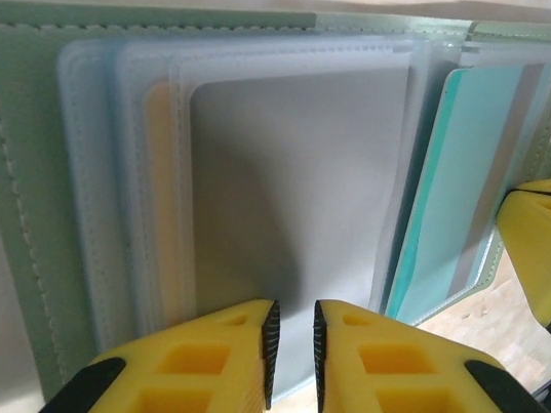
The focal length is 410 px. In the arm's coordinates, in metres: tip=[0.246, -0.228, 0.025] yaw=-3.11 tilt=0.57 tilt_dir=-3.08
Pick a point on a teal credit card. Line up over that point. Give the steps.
Teal credit card: at (489, 106)
Where the gripper would land: (282, 304)
Offset right in the picture ≈ 0.068 m
Offset up in the picture ≈ 0.039 m
Picture right, in the arm's axes = (cos(yaw), sin(yaw)) = (cos(-3.11), sin(-3.11)) = (-1.000, -0.032)
Picture up, in the arm's axes = (-sin(yaw), cos(yaw)) = (0.032, -1.000)
Move = offset right * picture right + offset up * picture up = 0.068 * (-1.000, -0.032) + 0.039 * (0.032, -1.000) = (-0.067, -0.041) m
Target = tip + move = (0.246, -0.228) + (-0.067, -0.041) = (0.179, -0.269) m
Distance to move = sqrt((-0.067)^2 + (-0.041)^2) = 0.079 m
Lined up to begin with (within 0.02 m)? 0.079 >= 0.02, so no
